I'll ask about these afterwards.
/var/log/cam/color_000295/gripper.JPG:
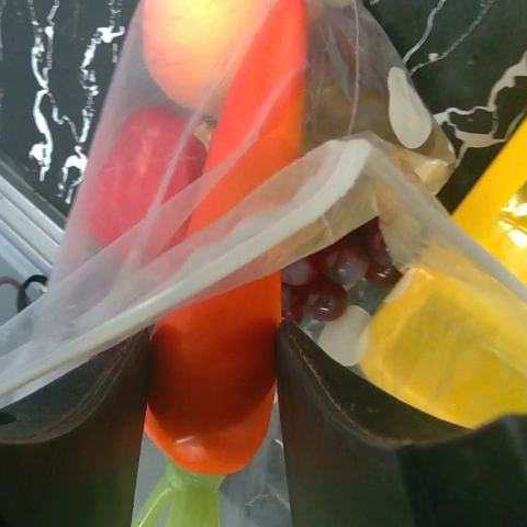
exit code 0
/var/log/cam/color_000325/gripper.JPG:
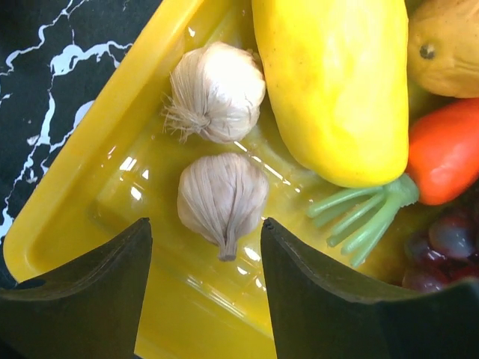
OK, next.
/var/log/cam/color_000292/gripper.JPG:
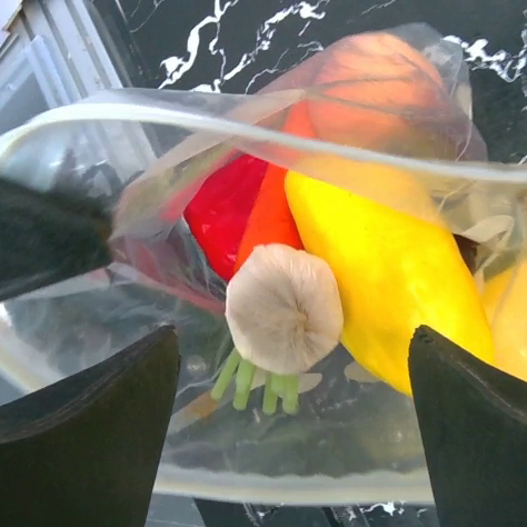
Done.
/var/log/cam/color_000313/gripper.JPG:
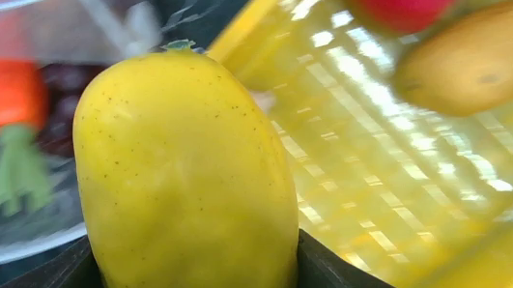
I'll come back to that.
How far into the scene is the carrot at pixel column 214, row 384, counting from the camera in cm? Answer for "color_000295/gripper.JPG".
Judging by eye, the carrot at pixel column 214, row 384 is 12.6 cm from the camera.
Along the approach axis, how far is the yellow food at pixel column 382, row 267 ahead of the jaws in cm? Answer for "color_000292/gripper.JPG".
Counting only the direction the gripper points, the yellow food at pixel column 382, row 267 is ahead of the jaw tips by 3.9 cm.
